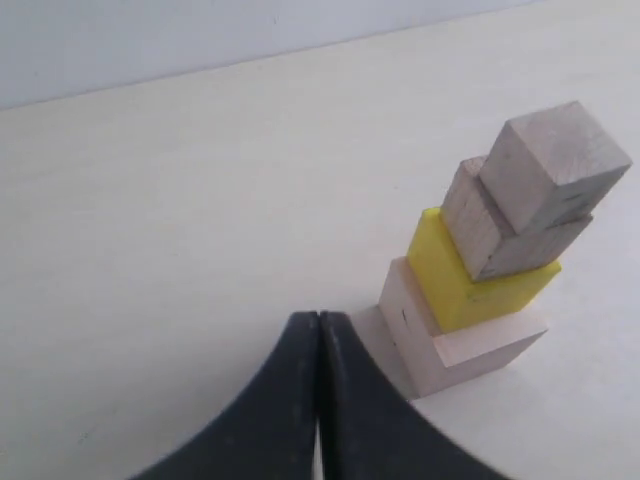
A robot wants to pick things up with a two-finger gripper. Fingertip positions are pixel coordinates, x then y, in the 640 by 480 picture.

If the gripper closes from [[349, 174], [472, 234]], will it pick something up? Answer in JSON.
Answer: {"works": false, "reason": "finger_hits_object"}

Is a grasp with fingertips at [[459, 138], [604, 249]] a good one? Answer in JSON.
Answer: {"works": true}

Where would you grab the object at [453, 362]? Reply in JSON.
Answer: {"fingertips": [[468, 147], [614, 227]]}

